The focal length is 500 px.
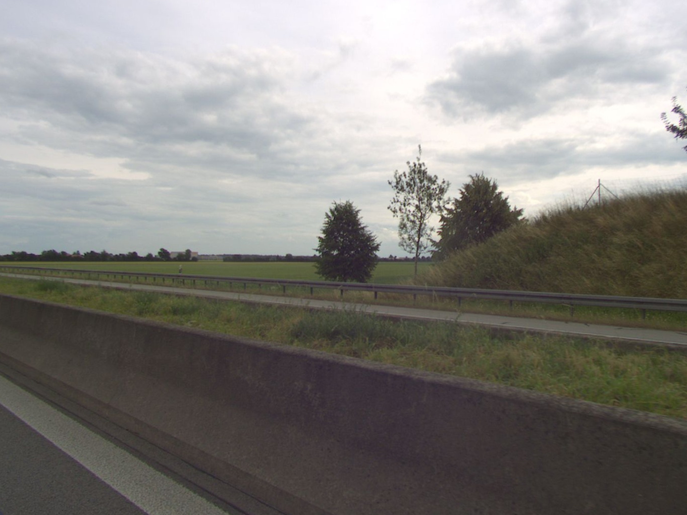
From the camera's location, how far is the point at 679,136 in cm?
1941

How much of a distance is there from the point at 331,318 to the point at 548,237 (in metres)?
12.6

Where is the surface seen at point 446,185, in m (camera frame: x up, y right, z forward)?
(3.80, 5.65, 27.15)

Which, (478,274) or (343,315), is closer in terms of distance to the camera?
(343,315)

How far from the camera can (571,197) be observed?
80.0ft

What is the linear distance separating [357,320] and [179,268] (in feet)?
69.8

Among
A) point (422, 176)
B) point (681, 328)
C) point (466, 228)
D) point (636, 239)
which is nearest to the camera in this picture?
point (681, 328)

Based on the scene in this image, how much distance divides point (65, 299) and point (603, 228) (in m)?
20.2

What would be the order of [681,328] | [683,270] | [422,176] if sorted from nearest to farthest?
[681,328] < [683,270] < [422,176]

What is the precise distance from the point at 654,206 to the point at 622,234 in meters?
2.67

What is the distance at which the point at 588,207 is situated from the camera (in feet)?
76.5

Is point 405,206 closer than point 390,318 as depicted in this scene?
No

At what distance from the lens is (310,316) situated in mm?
14322

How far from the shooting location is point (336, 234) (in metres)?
38.5

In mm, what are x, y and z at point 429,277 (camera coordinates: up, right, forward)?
(-973, 4452, 25485)

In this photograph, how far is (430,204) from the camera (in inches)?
1062

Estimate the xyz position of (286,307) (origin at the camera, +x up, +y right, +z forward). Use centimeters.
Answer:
(-172, -200, 1814)

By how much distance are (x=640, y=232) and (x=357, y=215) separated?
20987 millimetres

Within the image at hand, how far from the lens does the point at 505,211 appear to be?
112 feet

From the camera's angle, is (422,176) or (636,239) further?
(422,176)

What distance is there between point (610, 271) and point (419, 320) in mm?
9229

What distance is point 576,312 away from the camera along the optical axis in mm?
17406

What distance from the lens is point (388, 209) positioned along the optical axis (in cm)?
2757
